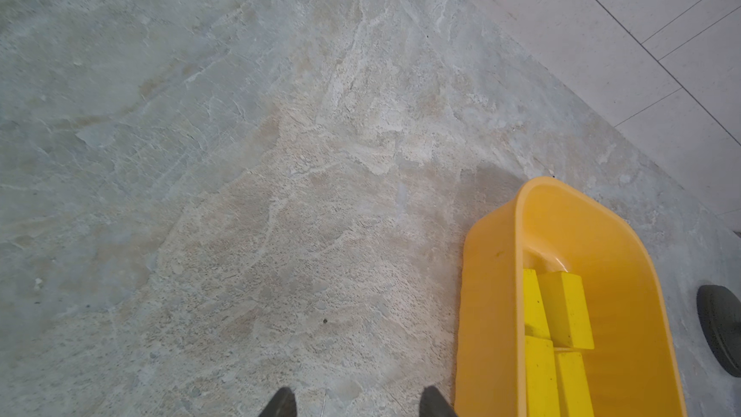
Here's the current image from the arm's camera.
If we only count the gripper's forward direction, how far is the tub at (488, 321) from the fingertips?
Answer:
7.9 cm.
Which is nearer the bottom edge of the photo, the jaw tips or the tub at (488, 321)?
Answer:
The jaw tips.
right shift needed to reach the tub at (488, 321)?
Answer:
Yes.
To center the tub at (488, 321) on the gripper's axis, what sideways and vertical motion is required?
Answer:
8.4 cm right; 4.4 cm down.
